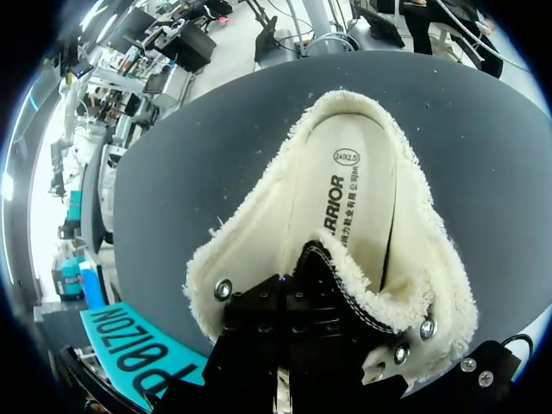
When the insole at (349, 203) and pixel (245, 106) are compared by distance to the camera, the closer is the insole at (349, 203).
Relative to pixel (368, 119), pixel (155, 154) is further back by 15 centimetres.
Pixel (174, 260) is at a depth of 21 centimetres.
